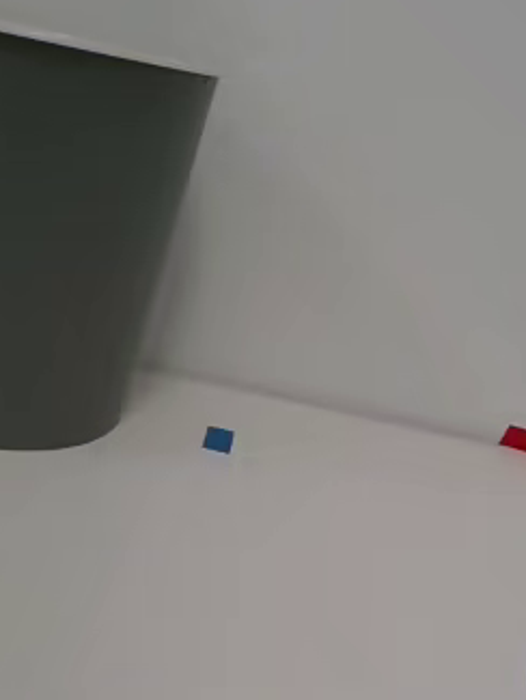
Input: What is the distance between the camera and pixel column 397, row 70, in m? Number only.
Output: 0.602
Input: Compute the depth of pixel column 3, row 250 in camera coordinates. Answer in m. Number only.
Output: 0.442
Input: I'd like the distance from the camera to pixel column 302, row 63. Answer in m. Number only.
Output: 0.601
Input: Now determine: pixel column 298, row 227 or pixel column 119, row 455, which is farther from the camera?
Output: pixel column 298, row 227
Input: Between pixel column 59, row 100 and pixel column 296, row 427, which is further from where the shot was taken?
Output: pixel column 296, row 427
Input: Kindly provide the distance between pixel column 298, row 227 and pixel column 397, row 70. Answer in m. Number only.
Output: 0.127
